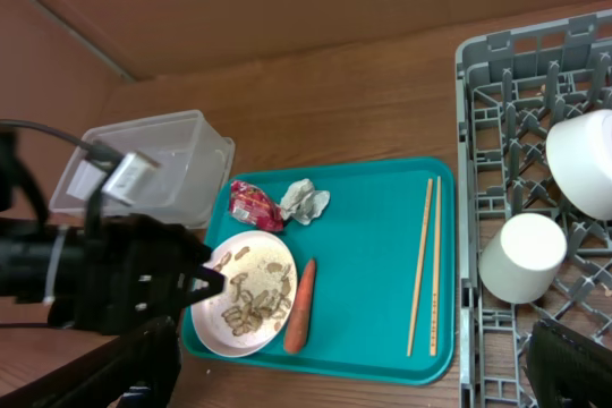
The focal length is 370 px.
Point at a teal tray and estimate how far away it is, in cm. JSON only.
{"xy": [359, 241], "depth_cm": 53.3}
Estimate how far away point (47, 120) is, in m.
0.839
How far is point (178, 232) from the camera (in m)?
0.364
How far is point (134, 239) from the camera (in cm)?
28.4
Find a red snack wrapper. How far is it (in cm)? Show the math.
Pixel: (254, 209)
Opposite edges: (250, 224), (262, 192)
Span in the image = √((262 - 250)² + (224 - 192)²) = 34 px
Physical span ≈ 5.7 cm
Distance from the camera = focal length · physical span / span in the image = 370 · 5.7 / 34 = 62.0 cm
